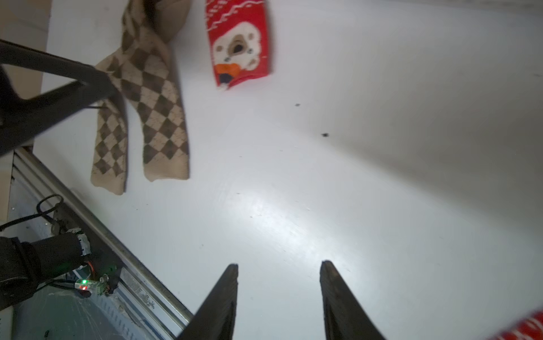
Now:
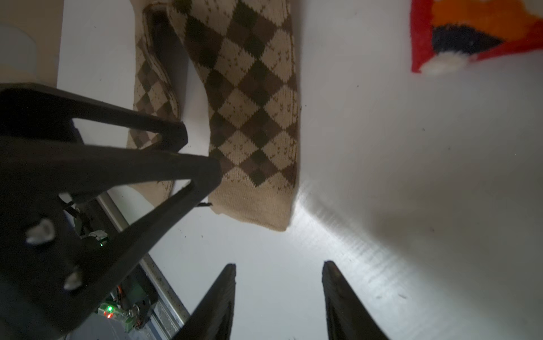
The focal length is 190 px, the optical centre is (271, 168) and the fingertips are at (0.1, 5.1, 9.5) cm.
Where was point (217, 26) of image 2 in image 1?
[136, 81]
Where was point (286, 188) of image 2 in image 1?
[182, 155]
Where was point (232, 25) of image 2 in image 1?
[143, 80]
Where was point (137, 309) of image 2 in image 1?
[106, 277]
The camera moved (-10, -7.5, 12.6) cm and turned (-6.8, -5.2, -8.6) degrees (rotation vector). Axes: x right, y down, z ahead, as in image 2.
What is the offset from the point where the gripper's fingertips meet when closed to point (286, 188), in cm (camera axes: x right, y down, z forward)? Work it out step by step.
Same point in image 1: (182, 155)
Lens distortion: small
With the camera's turn undone = (182, 155) rotated by (6.8, 5.2, 8.6) degrees = (205, 121)
Parallax in x = 205 - 286 = -81 px
Pixels from centre = 205 - 271 = -66 px
Depth = (focal length · move right - pixels from centre · move ahead) / parallax = (190 · (-10) - (-66) · 12.6) / (-81) = (-1900 - (-831.6)) / (-81) = -1068.4 / (-81) = 13.2 cm
Right of the camera = (x - centre x) · depth / focal length = (286 - 271) · 13.2 / 190 = 1.0 cm
Down from the camera = (y - centre y) · depth / focal length = (188 - 168) · 13.2 / 190 = 1.4 cm
From the fingertips = (right, down, depth) - fingertips = (1.0, 1.4, 13.2) - (0.1, 5.1, 9.5) = (0.9, -3.7, 3.7) cm
Between the fingers? no
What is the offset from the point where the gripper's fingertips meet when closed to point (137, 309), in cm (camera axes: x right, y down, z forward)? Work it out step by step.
Same point in image 1: (106, 277)
Lens distortion: small
With the camera's turn undone = (106, 277) rotated by (6.8, 5.2, 8.6) degrees = (130, 221)
Parallax in y = 221 - 309 = -88 px
Pixels from centre = 221 - 168 = 53 px
Depth = (focal length · move down - pixels from centre · move ahead) / parallax = (190 · (-7.5) - 53 · 12.6) / (-88) = (-1425 - 667.8) / (-88) = -2092.8 / (-88) = 23.8 cm
Right of the camera ≈ -16.9 cm
Down from the camera ≈ 16.5 cm
From the fingertips = (right, down, depth) - fingertips = (-16.9, 16.5, 23.8) - (0.1, 5.1, 9.5) = (-17.0, 11.4, 14.3) cm
Between the fingers? no
